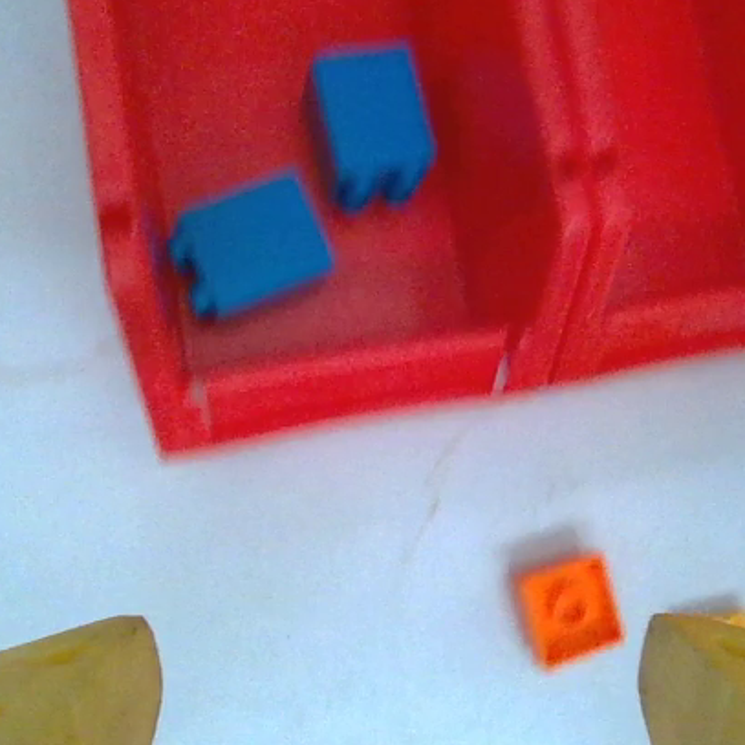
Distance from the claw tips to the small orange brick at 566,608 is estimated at 0.171m.
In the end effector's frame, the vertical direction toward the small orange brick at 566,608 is down.
